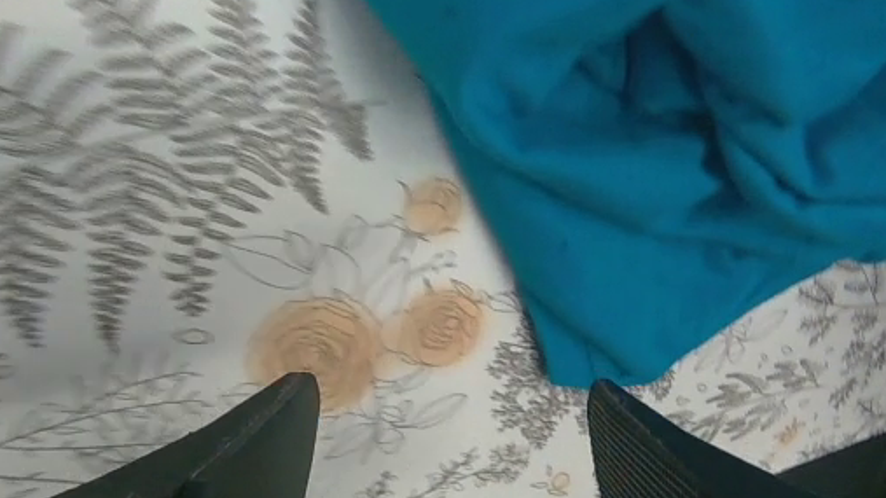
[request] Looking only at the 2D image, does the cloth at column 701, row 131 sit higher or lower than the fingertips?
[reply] The cloth at column 701, row 131 is higher in the 2D image.
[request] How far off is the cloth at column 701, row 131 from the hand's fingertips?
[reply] 11.9 cm from the fingertips.
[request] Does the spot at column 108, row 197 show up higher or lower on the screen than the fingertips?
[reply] In the picture, the spot at column 108, row 197 appears higher than the fingertips.
